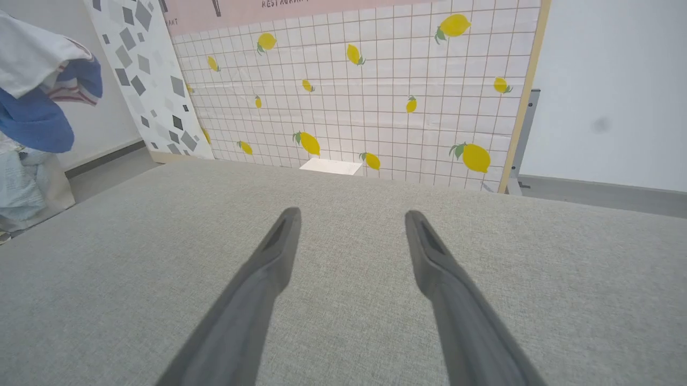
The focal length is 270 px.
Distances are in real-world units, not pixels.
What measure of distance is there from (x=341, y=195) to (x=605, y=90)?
81.2 cm

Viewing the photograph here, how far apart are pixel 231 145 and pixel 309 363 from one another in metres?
1.116

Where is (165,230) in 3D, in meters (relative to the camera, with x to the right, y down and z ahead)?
(-0.215, 0.047, 0.318)

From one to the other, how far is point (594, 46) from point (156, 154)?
1.822 meters

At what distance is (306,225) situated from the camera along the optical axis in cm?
29.8

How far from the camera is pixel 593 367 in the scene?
0.160 m

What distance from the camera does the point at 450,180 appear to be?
2.616 feet

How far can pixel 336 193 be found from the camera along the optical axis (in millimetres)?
355

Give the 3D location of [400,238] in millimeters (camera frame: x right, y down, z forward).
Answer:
(58, 48, 268)

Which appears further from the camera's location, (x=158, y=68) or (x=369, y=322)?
(x=158, y=68)

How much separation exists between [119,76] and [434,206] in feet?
5.145

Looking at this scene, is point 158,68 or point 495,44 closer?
point 495,44

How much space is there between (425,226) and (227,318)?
0.229 ft

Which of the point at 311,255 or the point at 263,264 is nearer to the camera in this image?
the point at 263,264

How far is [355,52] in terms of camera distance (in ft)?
2.428

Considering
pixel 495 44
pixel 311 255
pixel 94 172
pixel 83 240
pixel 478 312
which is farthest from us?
pixel 94 172

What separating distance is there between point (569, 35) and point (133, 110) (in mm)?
1745

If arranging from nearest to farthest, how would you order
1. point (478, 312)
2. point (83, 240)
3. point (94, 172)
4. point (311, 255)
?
point (478, 312) < point (311, 255) < point (83, 240) < point (94, 172)

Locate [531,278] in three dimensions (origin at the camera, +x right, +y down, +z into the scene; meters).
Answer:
(0.161, 0.074, 0.220)

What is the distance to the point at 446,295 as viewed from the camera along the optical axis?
0.073m

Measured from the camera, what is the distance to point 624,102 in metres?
0.661

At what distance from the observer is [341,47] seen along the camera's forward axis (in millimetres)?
749

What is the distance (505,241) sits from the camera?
0.840 ft
